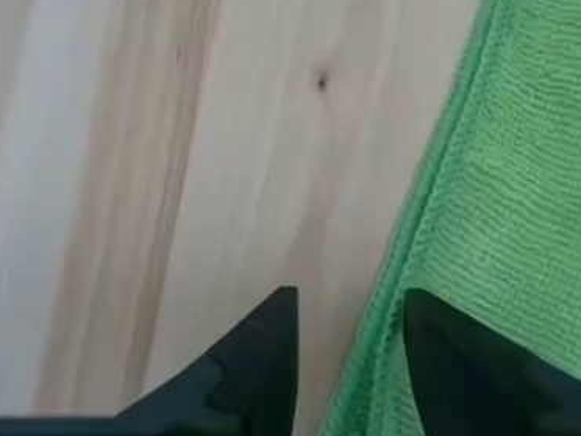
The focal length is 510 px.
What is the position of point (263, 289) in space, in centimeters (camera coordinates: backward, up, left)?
(-12.3, -1.7, 0.6)

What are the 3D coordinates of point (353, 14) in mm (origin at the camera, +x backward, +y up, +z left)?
(-132, 53, -17)

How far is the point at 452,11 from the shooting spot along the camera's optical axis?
0.132 meters

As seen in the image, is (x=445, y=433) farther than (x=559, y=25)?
No

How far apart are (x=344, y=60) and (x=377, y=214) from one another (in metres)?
0.041

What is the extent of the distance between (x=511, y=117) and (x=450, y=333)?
0.238 ft

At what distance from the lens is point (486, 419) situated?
70mm

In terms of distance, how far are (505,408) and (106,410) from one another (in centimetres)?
9.2

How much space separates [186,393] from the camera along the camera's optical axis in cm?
6.2

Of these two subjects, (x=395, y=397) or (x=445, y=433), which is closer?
(x=445, y=433)

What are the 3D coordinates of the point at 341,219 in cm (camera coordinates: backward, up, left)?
(-12.5, 0.0, -1.3)

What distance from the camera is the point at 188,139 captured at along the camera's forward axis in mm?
127

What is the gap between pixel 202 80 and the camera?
129mm

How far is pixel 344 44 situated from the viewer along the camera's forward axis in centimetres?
13.1

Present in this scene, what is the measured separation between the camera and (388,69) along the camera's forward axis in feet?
0.428

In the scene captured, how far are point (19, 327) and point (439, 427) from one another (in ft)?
0.319

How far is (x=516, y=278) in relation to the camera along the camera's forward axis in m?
0.123

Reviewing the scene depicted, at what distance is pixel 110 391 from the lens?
0.120 m

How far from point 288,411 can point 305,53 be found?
88 mm

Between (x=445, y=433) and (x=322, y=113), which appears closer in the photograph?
(x=445, y=433)

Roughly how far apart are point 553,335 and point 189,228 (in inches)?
3.65
